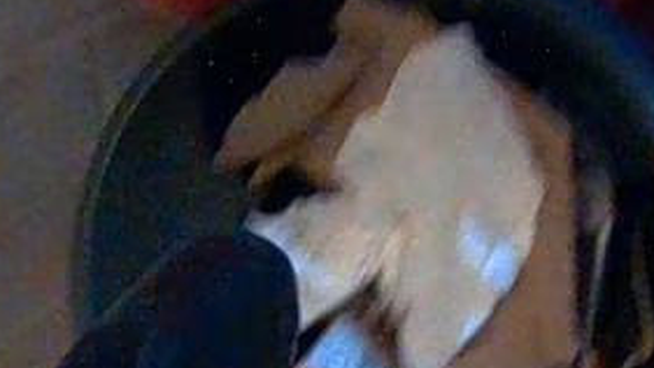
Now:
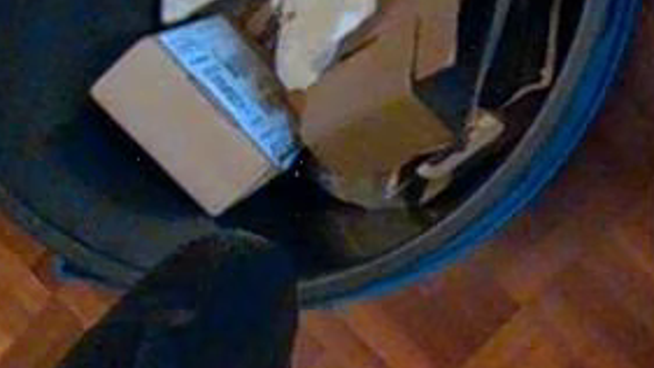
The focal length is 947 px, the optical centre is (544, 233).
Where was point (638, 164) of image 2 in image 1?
out of view
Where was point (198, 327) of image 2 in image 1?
on the gripper
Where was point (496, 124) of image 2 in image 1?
out of view
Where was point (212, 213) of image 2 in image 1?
out of view
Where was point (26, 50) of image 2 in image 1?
out of view
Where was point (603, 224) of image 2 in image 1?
out of view
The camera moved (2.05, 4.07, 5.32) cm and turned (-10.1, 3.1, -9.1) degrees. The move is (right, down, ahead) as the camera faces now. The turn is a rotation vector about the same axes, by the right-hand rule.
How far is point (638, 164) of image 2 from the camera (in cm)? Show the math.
Same point in image 1: out of view, so can't triangulate
Estimated depth: about 58.4 cm
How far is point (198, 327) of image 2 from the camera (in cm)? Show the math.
Same point in image 1: it moves with the camera, so can't triangulate
Estimated depth: about 7.6 cm
